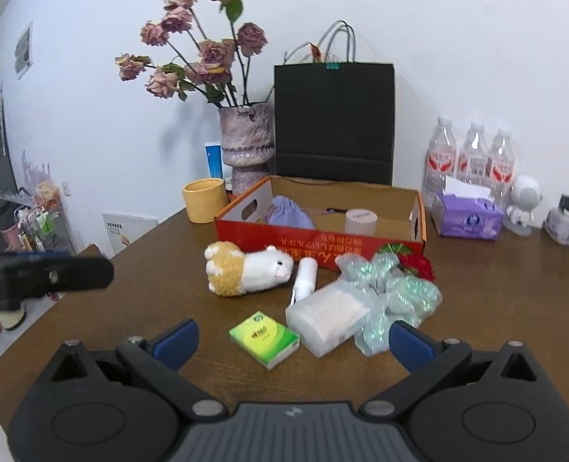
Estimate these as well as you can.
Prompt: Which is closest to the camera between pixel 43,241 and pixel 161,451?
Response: pixel 161,451

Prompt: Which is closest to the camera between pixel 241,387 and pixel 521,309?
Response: pixel 241,387

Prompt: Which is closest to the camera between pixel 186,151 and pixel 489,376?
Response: pixel 489,376

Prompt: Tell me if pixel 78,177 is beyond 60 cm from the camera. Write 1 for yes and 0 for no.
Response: 1

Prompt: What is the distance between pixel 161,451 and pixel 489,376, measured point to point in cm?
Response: about 7.9 cm

